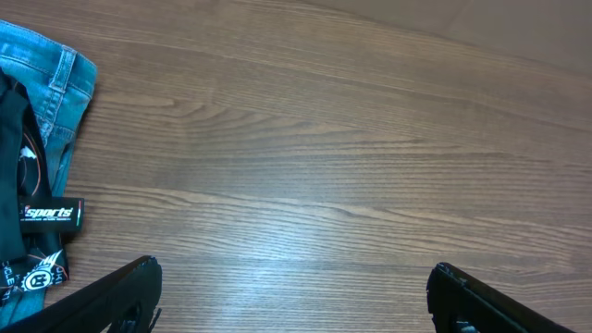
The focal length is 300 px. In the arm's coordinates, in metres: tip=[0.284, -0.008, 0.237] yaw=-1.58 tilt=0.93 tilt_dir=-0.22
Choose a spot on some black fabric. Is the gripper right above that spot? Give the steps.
Black fabric: pixel (13, 103)
Where the gripper would land: (231, 299)
Gap right in the image ≈ -0.192 m
Gap up in the image ≈ 0.136 m
Image right, in the arm's axes = (cos(yaw), sin(yaw)) = (cos(-1.58), sin(-1.58)) = (-0.009, -1.000)
Image up, in the arm's axes = (-sin(yaw), cos(yaw)) = (1.000, -0.009)
Move = gap right × image right + gap up × image up = -0.192 × (-0.009, -1.000) + 0.136 × (1.000, -0.009) = (0.138, 0.191) m
Goal = tip + move = (0.284, -0.008) + (0.138, 0.191) = (0.422, 0.183) m
Distance to move = √(0.138² + 0.191²) = 0.236 m
Lined up (within 0.02 m)? 0.236 ≥ 0.02, so no
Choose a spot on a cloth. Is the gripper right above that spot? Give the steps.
Cloth: pixel (52, 69)
Where the gripper would land: (231, 299)
Gap right in the image ≈ -0.200 m
Gap up in the image ≈ 0.202 m
Image right, in the arm's axes = (cos(yaw), sin(yaw)) = (cos(-1.58), sin(-1.58)) = (-0.009, -1.000)
Image up, in the arm's axes = (-sin(yaw), cos(yaw)) = (1.000, -0.009)
Move = gap right × image right + gap up × image up = -0.200 × (-0.009, -1.000) + 0.202 × (1.000, -0.009) = (0.204, 0.198) m
Goal = tip + move = (0.284, -0.008) + (0.204, 0.198) = (0.488, 0.190) m
Distance to move = √(0.204² + 0.198²) = 0.284 m
Lined up (within 0.02 m)? 0.284 ≥ 0.02, so no
